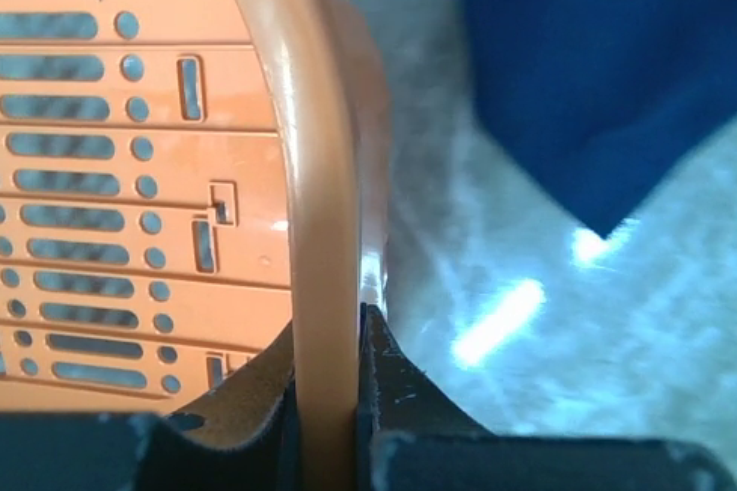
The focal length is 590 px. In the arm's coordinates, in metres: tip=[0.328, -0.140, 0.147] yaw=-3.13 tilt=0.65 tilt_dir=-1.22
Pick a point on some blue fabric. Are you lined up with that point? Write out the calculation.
Blue fabric: pixel (620, 47)
Where the gripper would land if it went straight down: (429, 209)
Offset right in the picture ≈ 0.072 m
Offset up in the picture ≈ 0.071 m
Picture right, in the arm's axes = (cos(yaw), sin(yaw)) = (cos(-3.13), sin(-3.13)) = (-1.000, -0.012)
Picture up, in the arm's axes = (-sin(yaw), cos(yaw)) = (0.012, -1.000)
Move = offset right * picture right + offset up * picture up = 0.072 * (-1.000, -0.012) + 0.071 * (0.012, -1.000) = (-0.071, -0.072) m
Goal = tip + move = (0.328, -0.140) + (-0.071, -0.072) = (0.257, -0.212) m
Length of the move = sqrt((-0.071)^2 + (-0.072)^2) = 0.101 m
Lined up (within 0.02 m)? 0.101 >= 0.02, so no
